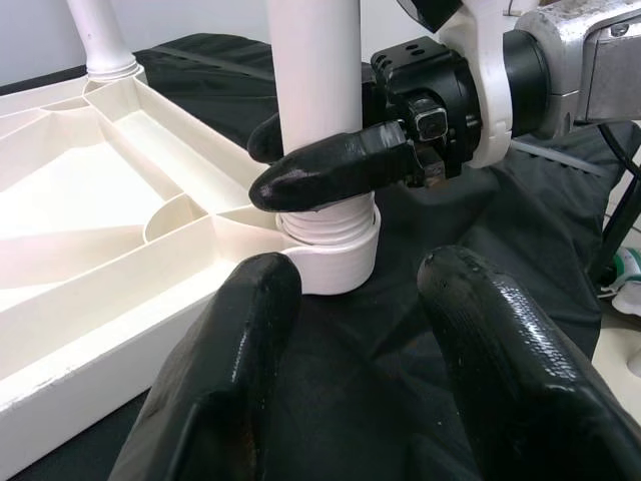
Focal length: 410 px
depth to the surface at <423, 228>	9.5 inches.
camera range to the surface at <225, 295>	2.9 inches.
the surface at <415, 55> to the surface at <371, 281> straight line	4.1 inches.
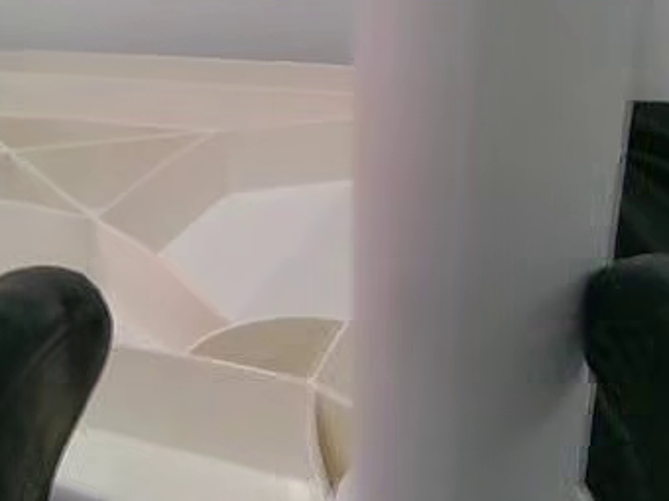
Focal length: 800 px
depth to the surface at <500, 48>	3.4 inches.
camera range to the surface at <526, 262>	3.7 inches.
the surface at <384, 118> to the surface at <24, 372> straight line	2.0 inches.
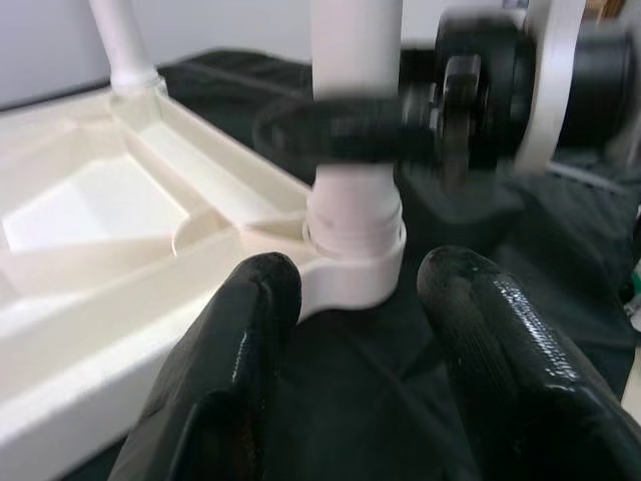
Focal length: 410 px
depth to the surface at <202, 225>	8.9 inches.
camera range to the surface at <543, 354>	2.3 inches.
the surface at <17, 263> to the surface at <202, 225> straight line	3.9 inches.
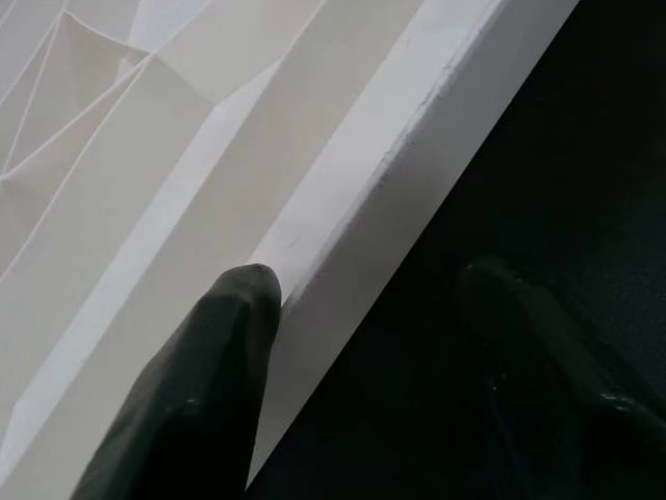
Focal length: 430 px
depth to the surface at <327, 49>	5.0 inches.
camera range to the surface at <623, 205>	4.1 inches.
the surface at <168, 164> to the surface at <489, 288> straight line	5.3 inches.
